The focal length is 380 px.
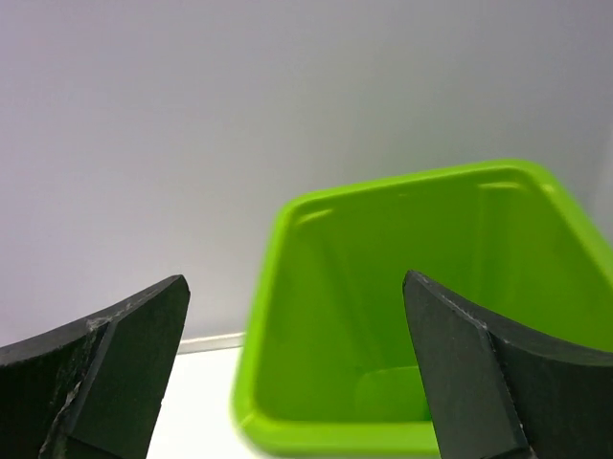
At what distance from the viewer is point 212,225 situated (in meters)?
0.611

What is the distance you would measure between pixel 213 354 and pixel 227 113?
545 millimetres

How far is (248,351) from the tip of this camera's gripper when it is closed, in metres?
0.162

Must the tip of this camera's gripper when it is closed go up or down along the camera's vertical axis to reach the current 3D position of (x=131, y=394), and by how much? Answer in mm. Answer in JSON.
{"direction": "down", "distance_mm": 25}

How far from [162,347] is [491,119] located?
46.5 centimetres

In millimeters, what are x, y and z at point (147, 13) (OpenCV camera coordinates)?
(-166, -224, 384)

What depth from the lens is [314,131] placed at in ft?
1.601

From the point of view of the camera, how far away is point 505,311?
0.442 m

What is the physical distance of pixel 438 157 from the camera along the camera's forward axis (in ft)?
1.653

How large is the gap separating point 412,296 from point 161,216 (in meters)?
0.542

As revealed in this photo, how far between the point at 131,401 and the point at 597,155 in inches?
23.16

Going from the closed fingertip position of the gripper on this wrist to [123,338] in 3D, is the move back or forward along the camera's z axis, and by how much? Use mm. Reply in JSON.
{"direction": "back", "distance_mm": 51}

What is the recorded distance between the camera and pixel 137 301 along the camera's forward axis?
0.112m

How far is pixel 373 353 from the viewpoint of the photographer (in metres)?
0.535

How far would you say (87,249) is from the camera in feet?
2.182

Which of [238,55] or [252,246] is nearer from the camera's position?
[238,55]

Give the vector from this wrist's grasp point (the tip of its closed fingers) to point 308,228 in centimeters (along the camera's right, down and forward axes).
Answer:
(0.6, -2.4, 27.1)

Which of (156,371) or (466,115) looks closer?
(156,371)

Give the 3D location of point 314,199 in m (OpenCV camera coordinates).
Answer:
(0.007, -0.036, 0.411)

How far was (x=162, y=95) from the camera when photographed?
45.3 cm

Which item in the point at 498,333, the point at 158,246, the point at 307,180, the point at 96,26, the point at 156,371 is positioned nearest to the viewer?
the point at 498,333

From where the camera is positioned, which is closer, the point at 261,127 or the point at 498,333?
the point at 498,333

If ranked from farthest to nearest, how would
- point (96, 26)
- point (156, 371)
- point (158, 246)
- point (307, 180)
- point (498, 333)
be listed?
1. point (158, 246)
2. point (307, 180)
3. point (96, 26)
4. point (156, 371)
5. point (498, 333)

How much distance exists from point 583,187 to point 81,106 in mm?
671

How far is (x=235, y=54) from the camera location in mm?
411

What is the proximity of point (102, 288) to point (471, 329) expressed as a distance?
31.05 inches

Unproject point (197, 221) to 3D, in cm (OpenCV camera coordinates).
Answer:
(-17.7, -1.8, 60.7)
